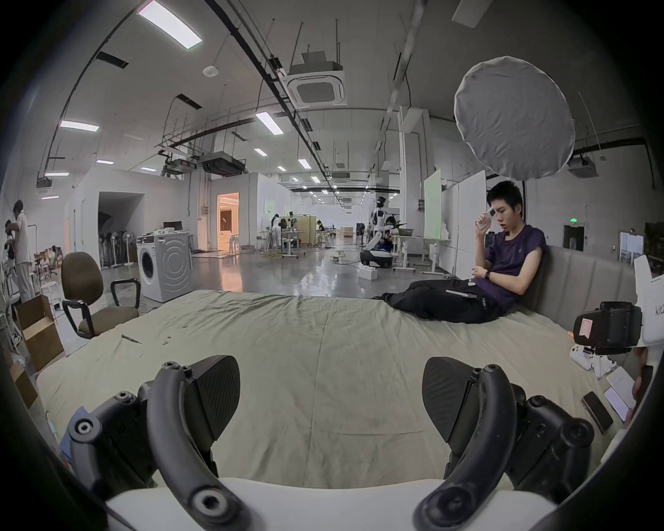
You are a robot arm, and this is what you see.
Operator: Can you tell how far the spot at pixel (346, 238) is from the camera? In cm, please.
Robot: 697
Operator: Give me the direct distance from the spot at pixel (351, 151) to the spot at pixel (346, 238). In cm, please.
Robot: 352
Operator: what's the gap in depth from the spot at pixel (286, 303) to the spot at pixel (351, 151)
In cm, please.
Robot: 595
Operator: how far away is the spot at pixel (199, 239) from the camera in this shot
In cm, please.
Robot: 625
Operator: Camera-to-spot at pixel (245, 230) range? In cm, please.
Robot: 672
